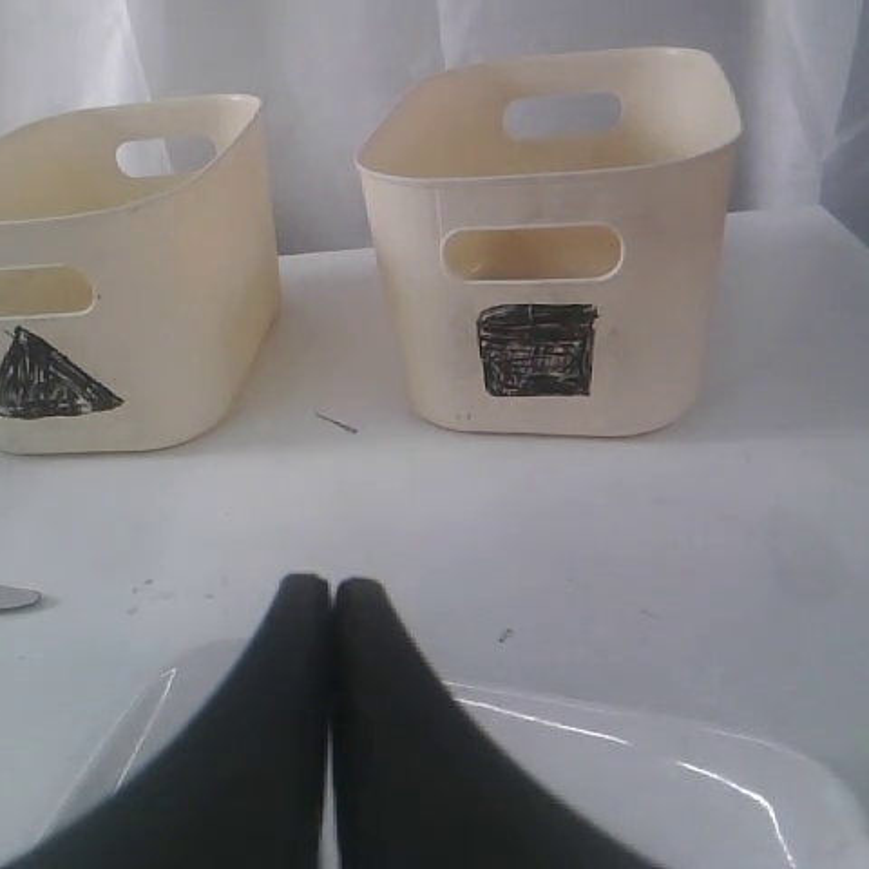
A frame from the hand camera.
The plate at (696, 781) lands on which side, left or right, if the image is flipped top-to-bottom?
right

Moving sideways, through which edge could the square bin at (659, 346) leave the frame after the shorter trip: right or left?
right

